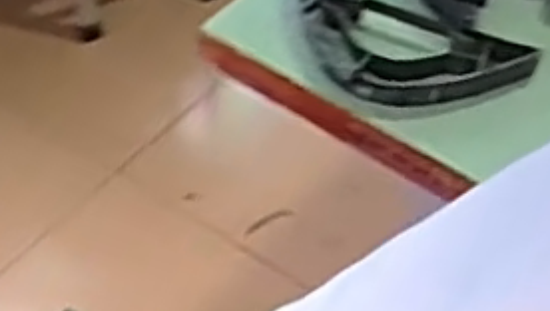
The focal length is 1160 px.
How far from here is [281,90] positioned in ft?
3.84

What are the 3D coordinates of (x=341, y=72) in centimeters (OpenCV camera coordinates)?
(6.6, -8.2, 114.7)

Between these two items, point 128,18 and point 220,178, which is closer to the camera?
point 220,178

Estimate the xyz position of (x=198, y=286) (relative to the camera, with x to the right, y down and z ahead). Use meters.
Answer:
(-0.129, 0.220, 1.961)

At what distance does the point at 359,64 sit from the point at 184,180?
38.21 inches

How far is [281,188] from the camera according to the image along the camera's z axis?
203.0 cm

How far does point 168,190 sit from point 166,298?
7.89 inches

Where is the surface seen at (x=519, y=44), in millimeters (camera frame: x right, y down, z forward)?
(239, -108, 1139)

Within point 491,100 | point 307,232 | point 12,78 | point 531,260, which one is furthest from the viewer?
point 12,78

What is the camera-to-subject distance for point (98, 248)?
6.488 ft

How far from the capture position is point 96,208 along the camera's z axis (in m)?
2.01

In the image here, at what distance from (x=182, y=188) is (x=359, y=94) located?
37.82 inches

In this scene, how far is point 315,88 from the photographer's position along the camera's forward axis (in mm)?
1154

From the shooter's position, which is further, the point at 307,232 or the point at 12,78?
the point at 12,78

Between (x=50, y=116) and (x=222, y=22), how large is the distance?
118.8 cm

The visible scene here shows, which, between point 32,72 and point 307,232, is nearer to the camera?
point 307,232

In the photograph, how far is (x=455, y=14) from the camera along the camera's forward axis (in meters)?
1.21

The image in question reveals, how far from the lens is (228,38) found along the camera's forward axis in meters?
1.19

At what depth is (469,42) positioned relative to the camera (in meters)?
1.15

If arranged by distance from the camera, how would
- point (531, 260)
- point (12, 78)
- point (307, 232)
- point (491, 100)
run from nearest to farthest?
point (531, 260) < point (491, 100) < point (307, 232) < point (12, 78)

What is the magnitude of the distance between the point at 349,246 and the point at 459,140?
80.0cm

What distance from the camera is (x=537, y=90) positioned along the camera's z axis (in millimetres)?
1153

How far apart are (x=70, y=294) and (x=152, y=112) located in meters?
0.54
